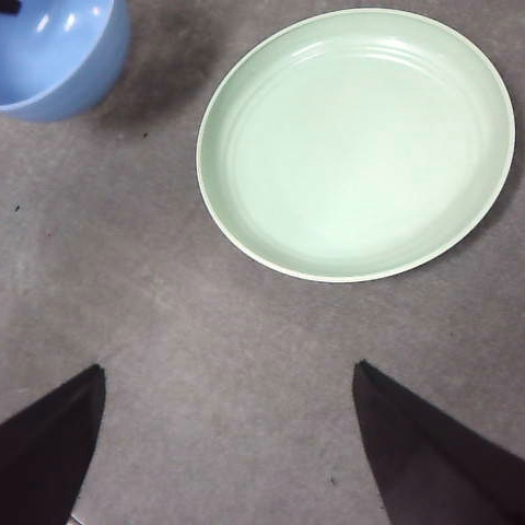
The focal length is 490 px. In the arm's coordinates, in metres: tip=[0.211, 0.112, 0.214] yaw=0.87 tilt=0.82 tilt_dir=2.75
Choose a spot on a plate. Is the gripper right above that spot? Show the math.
Plate: pixel (357, 141)
Spot straight below the gripper: (327, 433)
Offset right in the image ≈ 0.035 m
Offset up in the image ≈ 0.190 m
Image right, in the arm's axes = (cos(yaw), sin(yaw)) = (cos(0.87), sin(0.87)) = (0.645, 0.764)
Image up, in the arm's axes = (-sin(yaw), cos(yaw)) = (-0.764, 0.645)
Move = offset right × image right + offset up × image up = 0.035 × (0.645, 0.764) + 0.190 × (-0.764, 0.645) = (-0.123, 0.149) m
Goal = tip + move = (0.211, 0.112) + (-0.123, 0.149) = (0.088, 0.261) m
Length of the move = √((-0.123)² + 0.149²) = 0.193 m
Lined up (within 0.02 m)? 0.193 ≥ 0.02, so no
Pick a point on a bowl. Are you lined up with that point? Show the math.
Bowl: pixel (46, 54)
Spot straight below the gripper: (327, 433)
Offset right in the image ≈ -0.216 m
Offset up in the image ≈ 0.310 m
Image right, in the arm's axes = (cos(yaw), sin(yaw)) = (cos(0.87), sin(0.87)) = (0.645, 0.764)
Image up, in the arm's axes = (-sin(yaw), cos(yaw)) = (-0.764, 0.645)
Move = offset right × image right + offset up × image up = -0.216 × (0.645, 0.764) + 0.310 × (-0.764, 0.645) = (-0.376, 0.035) m
Goal = tip + move = (0.211, 0.112) + (-0.376, 0.035) = (-0.165, 0.147) m
Length of the move = √((-0.376)² + 0.035²) = 0.378 m
Lined up (within 0.02 m)? 0.378 ≥ 0.02, so no
